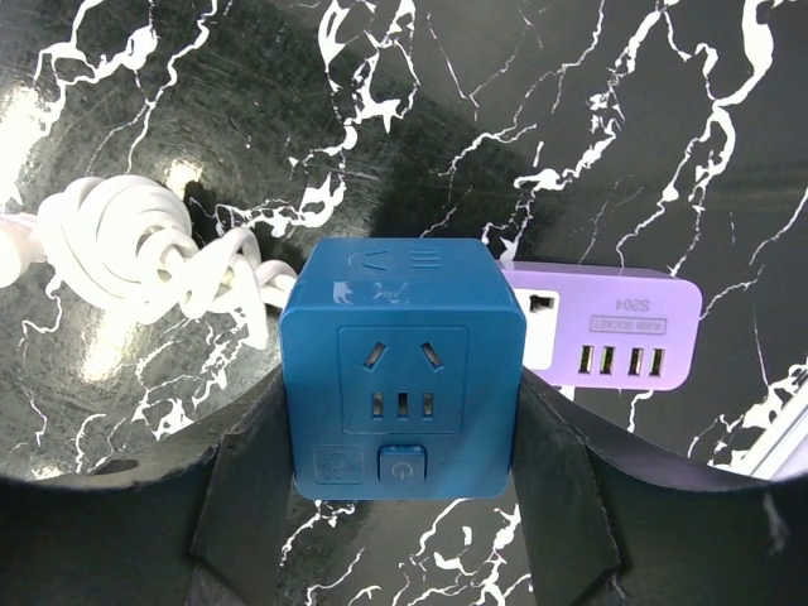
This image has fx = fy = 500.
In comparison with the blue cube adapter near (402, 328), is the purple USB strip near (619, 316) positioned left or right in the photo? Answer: right
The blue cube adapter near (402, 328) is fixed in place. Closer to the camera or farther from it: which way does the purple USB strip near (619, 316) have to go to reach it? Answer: closer
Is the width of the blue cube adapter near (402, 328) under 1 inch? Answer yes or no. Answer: no
